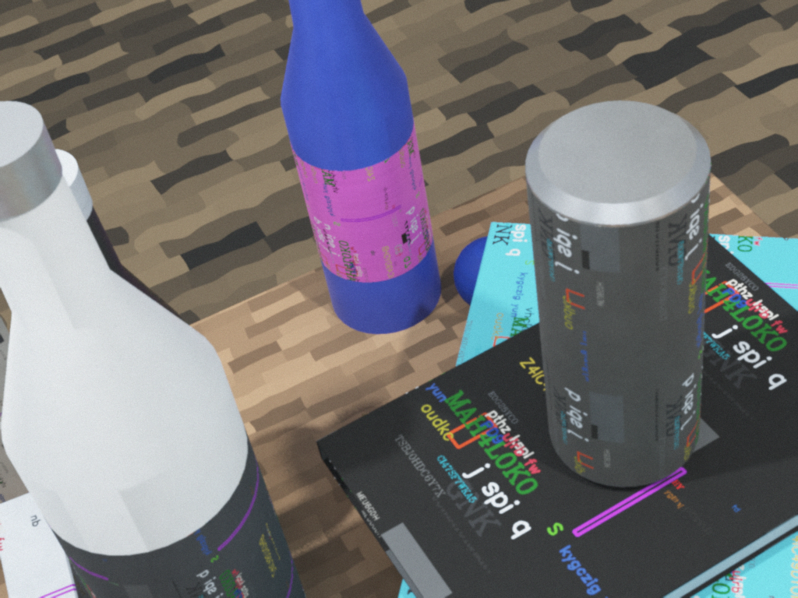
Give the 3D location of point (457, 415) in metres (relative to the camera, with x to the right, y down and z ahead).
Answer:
(0.022, 0.043, 0.495)

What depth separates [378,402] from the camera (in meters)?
0.669

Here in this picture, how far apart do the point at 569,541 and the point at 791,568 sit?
7.4cm

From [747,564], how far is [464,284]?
0.263 m

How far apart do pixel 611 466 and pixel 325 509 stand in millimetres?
212

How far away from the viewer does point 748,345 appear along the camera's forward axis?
0.499 m

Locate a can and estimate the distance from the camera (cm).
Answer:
[621,286], 38.6 cm

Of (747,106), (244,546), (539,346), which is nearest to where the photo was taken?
(244,546)

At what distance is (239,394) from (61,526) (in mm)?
245

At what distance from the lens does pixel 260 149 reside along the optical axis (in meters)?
1.769

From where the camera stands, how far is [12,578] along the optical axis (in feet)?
1.704

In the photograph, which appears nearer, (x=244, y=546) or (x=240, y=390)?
(x=244, y=546)

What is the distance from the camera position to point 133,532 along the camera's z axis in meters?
0.436

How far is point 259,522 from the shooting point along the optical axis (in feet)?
1.581

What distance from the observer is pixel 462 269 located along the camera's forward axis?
26.77 inches

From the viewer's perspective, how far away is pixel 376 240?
65.1 cm

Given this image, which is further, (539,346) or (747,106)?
(747,106)

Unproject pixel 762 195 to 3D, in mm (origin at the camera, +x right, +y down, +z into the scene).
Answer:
(432, -123, 1581)
